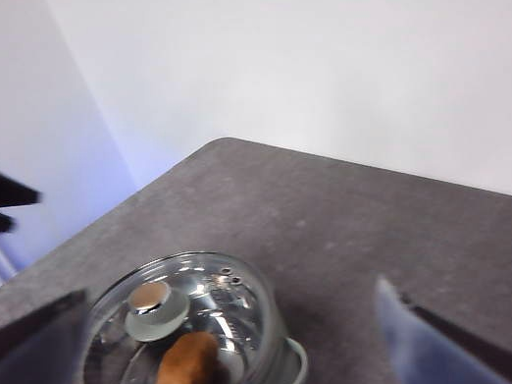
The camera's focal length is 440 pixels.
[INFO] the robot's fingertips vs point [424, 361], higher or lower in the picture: higher
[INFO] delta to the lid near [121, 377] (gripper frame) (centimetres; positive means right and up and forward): (-14, -30, +31)
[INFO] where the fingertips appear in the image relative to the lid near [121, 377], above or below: above
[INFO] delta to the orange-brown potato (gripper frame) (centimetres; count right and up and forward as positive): (-5, -25, +27)
